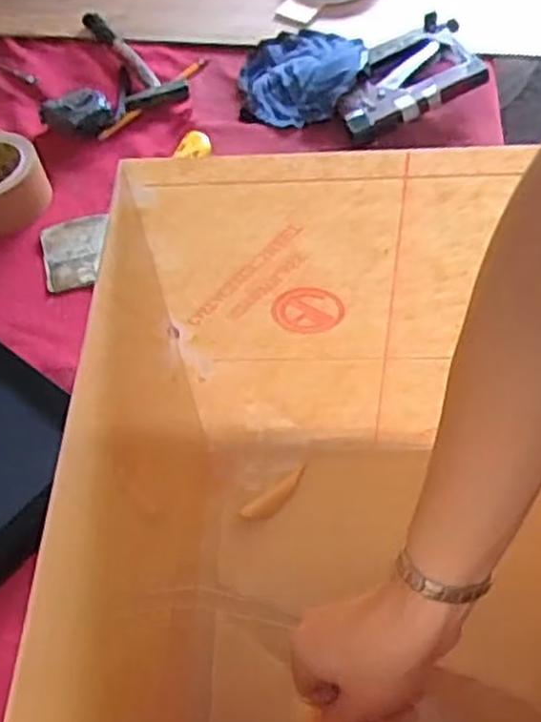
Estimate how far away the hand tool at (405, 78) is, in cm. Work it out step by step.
Opposite edges: (347, 133), (484, 60)
Physical size parallel to the image plane ≈ 17.4 cm
Size in the image = √((484 − 347)² + (133 − 60)²) = 155 px
Focal length ≈ 760 px
Distance from the camera = focal length × physical size ÷ size in the image = 760 × 17.4 ÷ 155 = 85.3 cm
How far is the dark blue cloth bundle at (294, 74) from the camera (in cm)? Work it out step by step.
Opposite edges: (238, 74), (361, 73)
Physical size parallel to the image plane ≈ 14.2 cm
Size in the image = √((361 − 238)² + (74 − 73)²) = 123 px
Distance from the camera = focal length × physical size ÷ size in the image = 760 × 14.2 ÷ 123 = 87.7 cm
